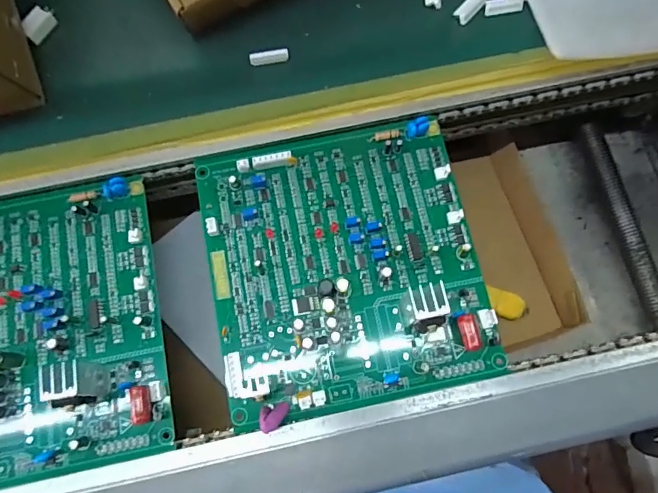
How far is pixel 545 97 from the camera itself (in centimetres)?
34.0

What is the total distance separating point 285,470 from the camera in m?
0.252

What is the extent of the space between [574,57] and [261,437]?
13.06 inches

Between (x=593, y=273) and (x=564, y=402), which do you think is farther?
(x=593, y=273)

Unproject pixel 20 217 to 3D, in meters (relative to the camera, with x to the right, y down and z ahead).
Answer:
(-0.214, -0.020, 0.312)

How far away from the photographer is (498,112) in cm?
33.9

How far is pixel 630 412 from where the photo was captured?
0.254 meters

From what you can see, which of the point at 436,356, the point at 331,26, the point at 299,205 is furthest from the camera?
the point at 331,26

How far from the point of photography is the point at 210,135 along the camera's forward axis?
1.064 ft

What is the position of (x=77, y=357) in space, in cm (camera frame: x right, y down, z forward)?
(-16.2, 7.2, 28.4)

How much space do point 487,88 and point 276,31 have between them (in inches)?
6.40

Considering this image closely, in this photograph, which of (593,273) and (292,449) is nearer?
(292,449)

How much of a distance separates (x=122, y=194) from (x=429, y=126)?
22.3 centimetres

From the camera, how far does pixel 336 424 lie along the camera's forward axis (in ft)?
0.863

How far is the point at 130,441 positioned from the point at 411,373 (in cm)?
18.0

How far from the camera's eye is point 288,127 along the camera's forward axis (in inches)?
12.80

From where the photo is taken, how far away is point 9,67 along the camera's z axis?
0.289 metres

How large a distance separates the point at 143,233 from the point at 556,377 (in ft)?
0.929

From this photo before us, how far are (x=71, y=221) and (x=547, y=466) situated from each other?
2.430 ft

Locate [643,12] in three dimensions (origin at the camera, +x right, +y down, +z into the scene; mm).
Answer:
(232, -172, 338)

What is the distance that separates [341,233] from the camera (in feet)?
1.003

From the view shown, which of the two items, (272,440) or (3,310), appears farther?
(3,310)

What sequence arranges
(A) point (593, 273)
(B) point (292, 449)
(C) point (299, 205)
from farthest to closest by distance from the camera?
(A) point (593, 273) > (C) point (299, 205) > (B) point (292, 449)
